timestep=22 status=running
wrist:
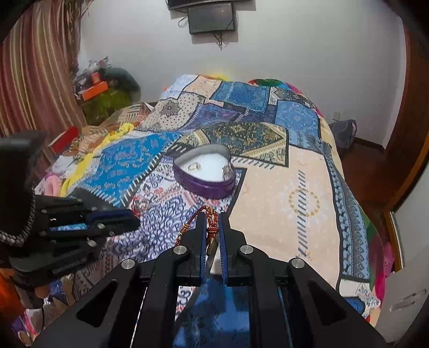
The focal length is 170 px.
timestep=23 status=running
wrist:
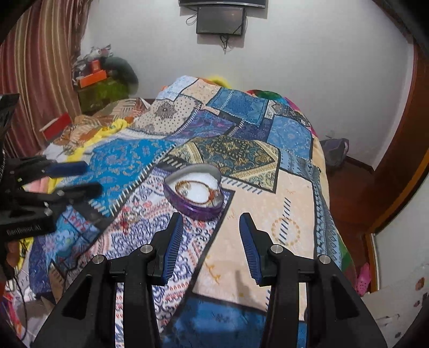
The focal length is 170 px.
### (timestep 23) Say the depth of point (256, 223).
9.9 inches

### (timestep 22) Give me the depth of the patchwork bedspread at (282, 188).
9.8 inches

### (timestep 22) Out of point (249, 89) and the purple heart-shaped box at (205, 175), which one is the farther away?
point (249, 89)

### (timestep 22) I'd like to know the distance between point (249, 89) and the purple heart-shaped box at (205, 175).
26.1 inches

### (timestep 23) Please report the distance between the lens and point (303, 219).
10.1 inches

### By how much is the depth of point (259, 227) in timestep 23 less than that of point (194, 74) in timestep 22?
43.5 inches

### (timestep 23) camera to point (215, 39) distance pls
41.9 inches

